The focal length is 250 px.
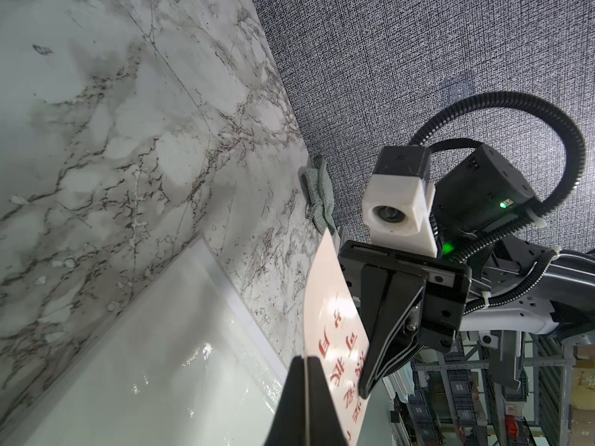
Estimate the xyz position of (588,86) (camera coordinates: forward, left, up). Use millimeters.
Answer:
(467, -549, 243)

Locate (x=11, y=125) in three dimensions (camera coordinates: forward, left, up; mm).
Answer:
(127, 142, 46)

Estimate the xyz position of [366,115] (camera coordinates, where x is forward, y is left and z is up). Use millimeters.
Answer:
(585, -162, 235)

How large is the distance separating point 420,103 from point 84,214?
0.615m

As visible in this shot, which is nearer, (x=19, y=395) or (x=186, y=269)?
(x=19, y=395)

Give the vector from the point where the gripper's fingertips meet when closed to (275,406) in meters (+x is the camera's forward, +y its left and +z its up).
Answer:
(0.171, 0.025, -0.133)

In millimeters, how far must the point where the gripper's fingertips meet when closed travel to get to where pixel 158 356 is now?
115

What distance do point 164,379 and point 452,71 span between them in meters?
0.659

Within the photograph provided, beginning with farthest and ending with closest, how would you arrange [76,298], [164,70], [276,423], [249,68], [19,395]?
[249,68]
[164,70]
[76,298]
[19,395]
[276,423]

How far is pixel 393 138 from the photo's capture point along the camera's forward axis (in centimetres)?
59.5

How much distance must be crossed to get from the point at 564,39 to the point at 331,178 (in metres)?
0.489

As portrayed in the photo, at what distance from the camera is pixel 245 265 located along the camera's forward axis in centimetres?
27.6

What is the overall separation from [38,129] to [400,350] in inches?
9.87

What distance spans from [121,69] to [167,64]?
55 millimetres

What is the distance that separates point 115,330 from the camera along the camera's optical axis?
14.2 centimetres

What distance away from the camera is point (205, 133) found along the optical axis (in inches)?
10.28

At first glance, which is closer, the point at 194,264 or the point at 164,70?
the point at 194,264

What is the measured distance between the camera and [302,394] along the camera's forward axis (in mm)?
72

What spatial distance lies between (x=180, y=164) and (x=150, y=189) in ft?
0.138

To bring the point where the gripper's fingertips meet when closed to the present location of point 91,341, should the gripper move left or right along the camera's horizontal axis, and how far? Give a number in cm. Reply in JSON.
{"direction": "left", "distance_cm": 11.2}

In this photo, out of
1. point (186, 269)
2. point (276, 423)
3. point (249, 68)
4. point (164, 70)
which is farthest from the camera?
point (249, 68)

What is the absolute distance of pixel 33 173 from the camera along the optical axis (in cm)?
13.0

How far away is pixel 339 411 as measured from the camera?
11.1 cm

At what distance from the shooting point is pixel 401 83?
54.1 centimetres

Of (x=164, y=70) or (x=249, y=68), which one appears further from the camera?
(x=249, y=68)

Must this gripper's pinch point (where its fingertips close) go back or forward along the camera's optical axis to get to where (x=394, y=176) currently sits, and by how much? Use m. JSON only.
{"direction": "forward", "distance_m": 0.047}

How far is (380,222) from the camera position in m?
0.157
